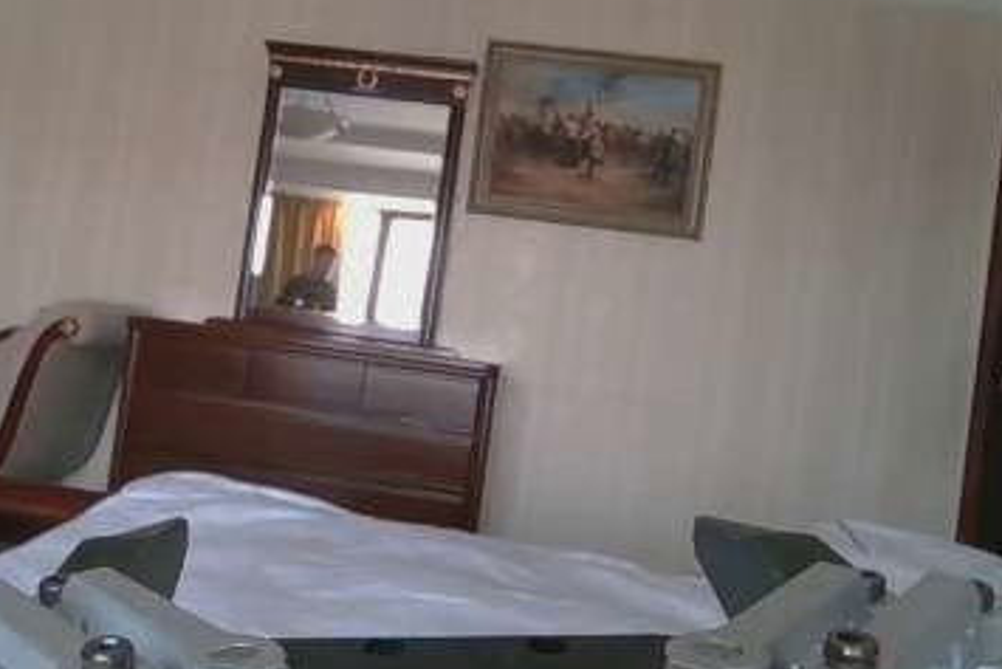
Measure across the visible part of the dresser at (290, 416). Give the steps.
Actual size ≈ 109.3 cm
Opposite edges: (123, 397), (487, 440)
Apparent size = sqrt((487 - 123)^2 + (440 - 397)^2) = 367 px
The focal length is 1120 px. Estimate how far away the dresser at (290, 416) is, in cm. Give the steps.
Distance from the camera = focal length * actual size / apparent size = 1120 * 109.3 / 367 = 333.6 cm
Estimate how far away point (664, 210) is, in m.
3.61
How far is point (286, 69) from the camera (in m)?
3.73
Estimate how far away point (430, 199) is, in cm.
368.0
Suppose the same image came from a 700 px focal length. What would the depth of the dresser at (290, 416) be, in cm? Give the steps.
Distance from the camera = focal length * actual size / apparent size = 700 * 109.3 / 367 = 208.5 cm
